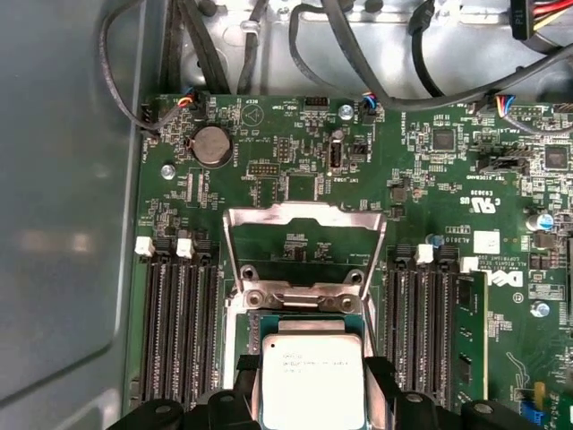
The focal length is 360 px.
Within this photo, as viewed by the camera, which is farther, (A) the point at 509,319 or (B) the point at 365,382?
(A) the point at 509,319

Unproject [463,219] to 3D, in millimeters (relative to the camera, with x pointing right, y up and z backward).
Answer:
(91, 0, -182)

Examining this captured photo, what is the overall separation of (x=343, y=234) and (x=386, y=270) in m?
0.029

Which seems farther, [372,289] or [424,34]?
[424,34]

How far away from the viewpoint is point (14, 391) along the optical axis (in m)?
0.117

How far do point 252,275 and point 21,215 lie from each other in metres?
0.103

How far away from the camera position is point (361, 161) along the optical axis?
0.187 metres

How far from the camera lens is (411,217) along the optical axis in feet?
0.603

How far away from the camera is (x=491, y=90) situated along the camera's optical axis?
0.580 ft

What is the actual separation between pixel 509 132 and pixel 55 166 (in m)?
0.213

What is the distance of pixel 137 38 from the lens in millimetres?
187

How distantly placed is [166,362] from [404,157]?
0.164m

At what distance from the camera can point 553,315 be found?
0.578ft

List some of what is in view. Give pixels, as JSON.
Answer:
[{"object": "cpu cover", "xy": [304, 213]}]

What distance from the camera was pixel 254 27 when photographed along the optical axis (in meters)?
0.208

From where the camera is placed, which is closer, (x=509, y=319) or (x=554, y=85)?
(x=509, y=319)

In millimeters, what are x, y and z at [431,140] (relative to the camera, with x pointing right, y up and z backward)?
(76, 42, -186)

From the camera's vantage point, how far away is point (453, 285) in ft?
0.567
